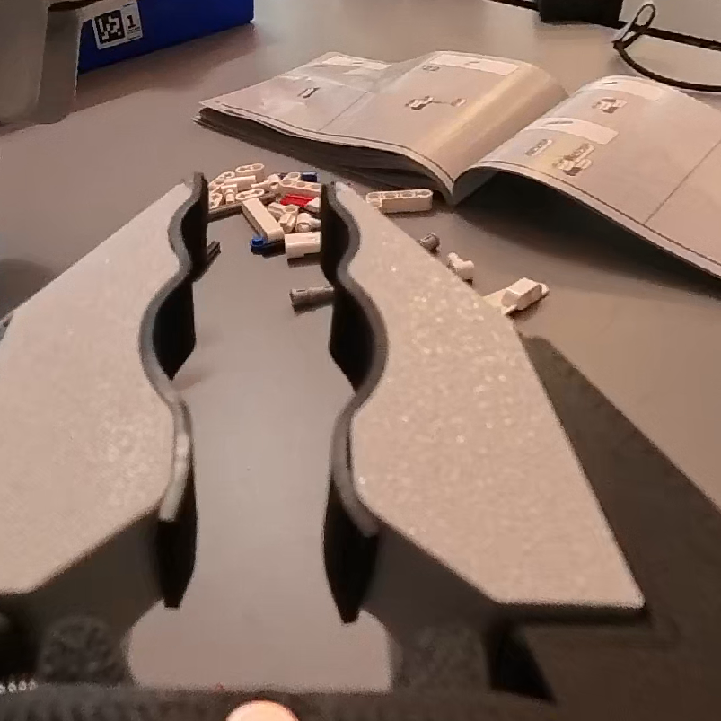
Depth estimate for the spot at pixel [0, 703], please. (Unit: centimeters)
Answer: 5.4 cm
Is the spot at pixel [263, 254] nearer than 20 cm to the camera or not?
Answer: no
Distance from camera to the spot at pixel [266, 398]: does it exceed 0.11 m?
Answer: yes
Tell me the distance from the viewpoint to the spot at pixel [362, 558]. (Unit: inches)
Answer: 3.1 in
